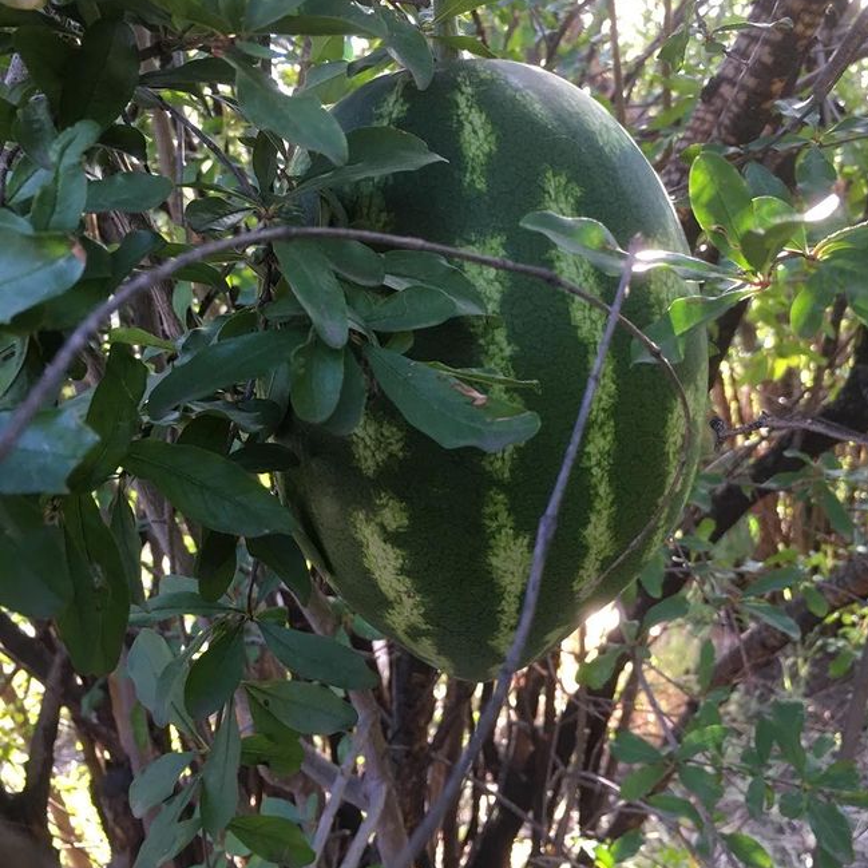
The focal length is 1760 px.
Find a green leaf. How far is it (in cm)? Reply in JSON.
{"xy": [92, 590], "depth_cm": 57.2}
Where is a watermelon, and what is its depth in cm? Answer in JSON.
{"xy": [539, 333], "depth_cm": 66.9}
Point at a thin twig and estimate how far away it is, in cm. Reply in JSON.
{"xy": [351, 859], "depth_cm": 80.2}
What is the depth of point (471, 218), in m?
0.675
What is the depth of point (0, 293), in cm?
48.9
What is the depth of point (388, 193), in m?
0.685
